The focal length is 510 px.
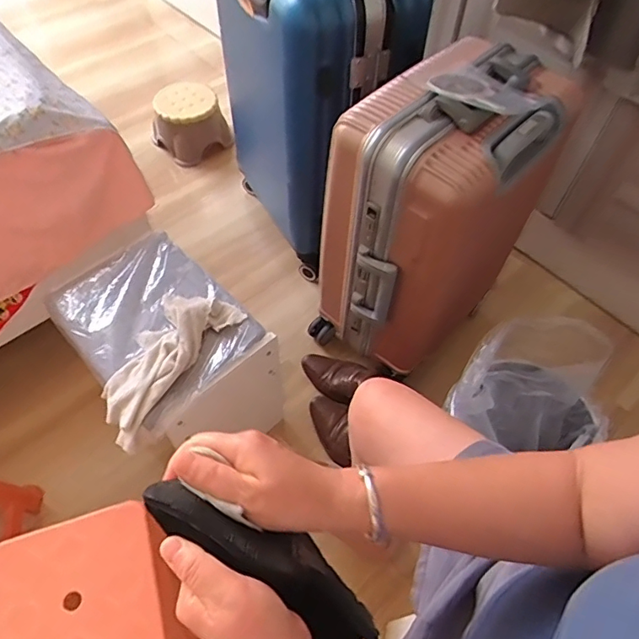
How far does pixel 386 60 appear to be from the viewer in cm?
95.2

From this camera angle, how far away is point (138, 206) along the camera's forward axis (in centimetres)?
102.7

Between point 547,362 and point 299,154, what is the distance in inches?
25.67

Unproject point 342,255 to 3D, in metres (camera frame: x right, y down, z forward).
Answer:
(0.045, -0.122, 0.979)

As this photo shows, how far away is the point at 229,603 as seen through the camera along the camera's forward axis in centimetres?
28.6

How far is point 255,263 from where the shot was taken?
140.0 cm

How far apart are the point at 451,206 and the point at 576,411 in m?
0.459

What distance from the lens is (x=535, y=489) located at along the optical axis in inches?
13.63

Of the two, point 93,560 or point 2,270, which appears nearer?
point 93,560

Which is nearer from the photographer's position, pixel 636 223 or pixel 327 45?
pixel 327 45

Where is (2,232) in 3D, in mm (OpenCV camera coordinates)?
(-563, -155, 904)

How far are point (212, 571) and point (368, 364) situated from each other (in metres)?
0.896

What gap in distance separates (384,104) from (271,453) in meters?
0.607

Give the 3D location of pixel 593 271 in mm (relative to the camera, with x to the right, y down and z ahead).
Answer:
(690, -122, 1280)

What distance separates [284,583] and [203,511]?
0.068m

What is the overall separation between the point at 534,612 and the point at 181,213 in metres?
1.744

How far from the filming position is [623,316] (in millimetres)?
1308

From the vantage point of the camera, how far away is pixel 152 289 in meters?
0.866

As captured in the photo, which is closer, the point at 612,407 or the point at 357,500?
the point at 357,500

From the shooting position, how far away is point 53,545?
0.723 metres

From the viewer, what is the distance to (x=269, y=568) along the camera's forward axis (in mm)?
315

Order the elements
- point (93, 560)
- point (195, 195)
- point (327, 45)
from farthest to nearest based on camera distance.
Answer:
point (195, 195), point (327, 45), point (93, 560)

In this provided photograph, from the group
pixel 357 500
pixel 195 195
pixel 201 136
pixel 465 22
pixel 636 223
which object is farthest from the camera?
pixel 195 195
